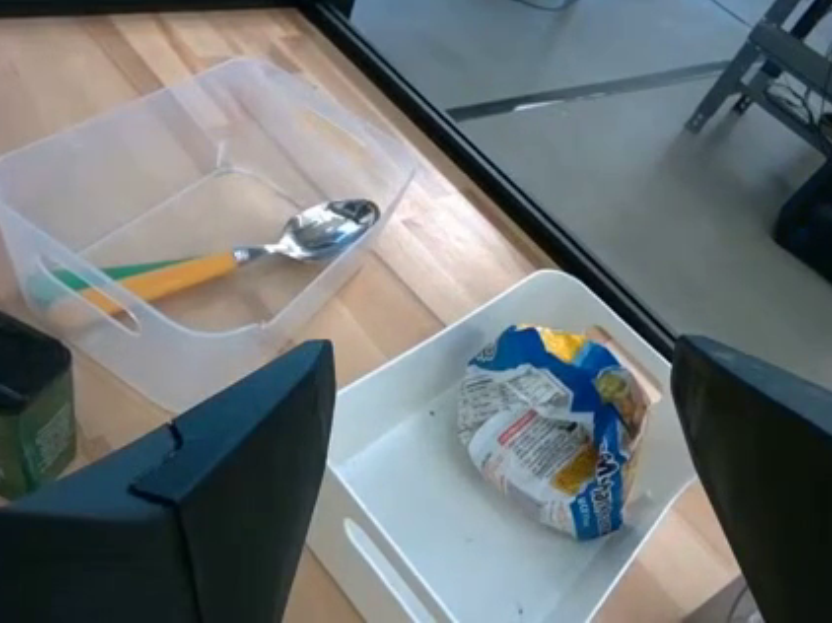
Query: Relative to the gripper, how far over to the left or right is the crumpled snack bag near [551, 428] in inches?
Result: 1.3 inches to the right, roughly.
Query: Give the along-axis distance from the fingertip plane to the crumpled snack bag near [551, 428]. Measure in inches.
Result: The crumpled snack bag near [551, 428]: 6.6 inches.
Query: In the wrist-mounted camera's picture, how far above or below the tool's aim does the crumpled snack bag near [551, 428] appear in inches?
Result: Jog 5.0 inches down.
